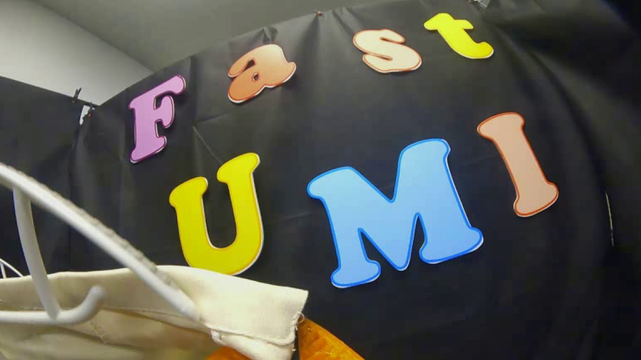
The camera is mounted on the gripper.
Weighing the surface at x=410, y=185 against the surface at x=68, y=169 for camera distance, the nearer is the surface at x=410, y=185.
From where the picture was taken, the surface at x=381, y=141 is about 23 in away.
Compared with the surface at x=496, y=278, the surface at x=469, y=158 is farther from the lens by 4 in.
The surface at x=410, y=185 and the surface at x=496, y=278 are 12 in apart.
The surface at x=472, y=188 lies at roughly 20 in from the camera.
